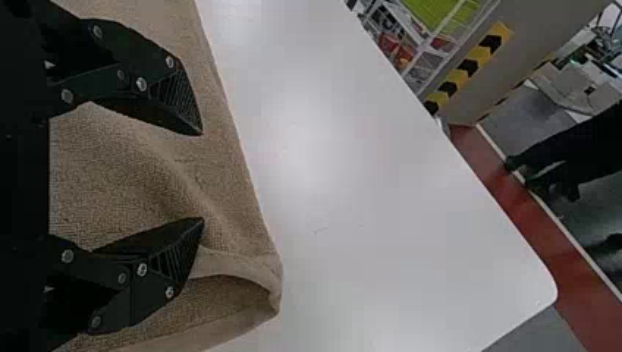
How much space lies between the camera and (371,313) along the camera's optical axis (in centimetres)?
25.8

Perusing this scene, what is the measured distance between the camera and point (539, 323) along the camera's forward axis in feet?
5.24

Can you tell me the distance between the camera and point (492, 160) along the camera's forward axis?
8.547ft

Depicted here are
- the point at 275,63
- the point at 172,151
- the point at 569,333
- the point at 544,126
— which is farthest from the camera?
the point at 544,126

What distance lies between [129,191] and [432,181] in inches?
13.76

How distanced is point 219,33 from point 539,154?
2.91m

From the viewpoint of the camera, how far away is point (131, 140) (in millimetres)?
238

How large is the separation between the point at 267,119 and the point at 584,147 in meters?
2.85

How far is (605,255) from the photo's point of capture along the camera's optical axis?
7.848ft

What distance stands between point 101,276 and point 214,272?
86 millimetres

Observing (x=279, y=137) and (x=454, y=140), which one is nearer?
(x=279, y=137)

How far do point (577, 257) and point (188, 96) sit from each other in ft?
9.38

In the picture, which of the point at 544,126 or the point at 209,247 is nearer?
the point at 209,247

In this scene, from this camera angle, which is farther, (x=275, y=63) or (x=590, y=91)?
(x=590, y=91)

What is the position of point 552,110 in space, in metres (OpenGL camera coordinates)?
(3.421, 0.925, -4.565)

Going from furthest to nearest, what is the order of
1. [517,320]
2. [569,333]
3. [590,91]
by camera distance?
[590,91]
[569,333]
[517,320]

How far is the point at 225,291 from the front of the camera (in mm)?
211

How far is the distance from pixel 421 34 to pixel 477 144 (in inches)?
43.23

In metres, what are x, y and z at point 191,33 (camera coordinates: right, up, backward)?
(-0.138, 0.157, -0.350)

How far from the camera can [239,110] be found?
336 millimetres

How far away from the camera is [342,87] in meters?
0.47

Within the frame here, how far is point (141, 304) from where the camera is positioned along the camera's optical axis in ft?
0.43

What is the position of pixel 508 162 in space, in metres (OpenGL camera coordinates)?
(1.614, 0.105, -2.654)
